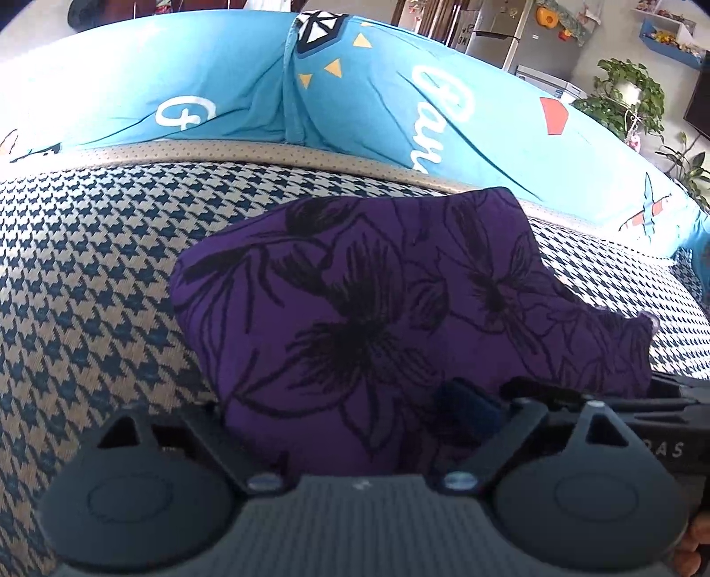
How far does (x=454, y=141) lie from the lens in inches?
13.83

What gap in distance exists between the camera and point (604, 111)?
3.698 ft

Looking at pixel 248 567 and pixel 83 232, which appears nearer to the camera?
pixel 248 567

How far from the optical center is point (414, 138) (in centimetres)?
34.4

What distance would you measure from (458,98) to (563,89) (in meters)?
1.616

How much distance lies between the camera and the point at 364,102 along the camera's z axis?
31.3 cm

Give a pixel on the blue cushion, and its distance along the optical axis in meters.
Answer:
(222, 89), 0.278 meters

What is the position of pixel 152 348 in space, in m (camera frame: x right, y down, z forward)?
(-0.115, 0.023, 0.155)

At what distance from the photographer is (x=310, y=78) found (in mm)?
289

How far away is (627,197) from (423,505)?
0.631m

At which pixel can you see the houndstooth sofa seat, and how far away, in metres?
(89, 275), 0.170 metres

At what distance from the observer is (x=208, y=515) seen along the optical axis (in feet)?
0.151

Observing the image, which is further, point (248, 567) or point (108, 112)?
point (108, 112)

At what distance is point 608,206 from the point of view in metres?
0.424

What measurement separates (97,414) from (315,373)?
12.4cm

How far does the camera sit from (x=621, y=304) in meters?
0.306

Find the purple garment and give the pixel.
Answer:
[377,320]

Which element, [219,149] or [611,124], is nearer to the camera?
[219,149]

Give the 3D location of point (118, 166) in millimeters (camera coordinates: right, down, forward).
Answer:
(-265, -152, 264)

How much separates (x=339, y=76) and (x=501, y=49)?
217.3 centimetres
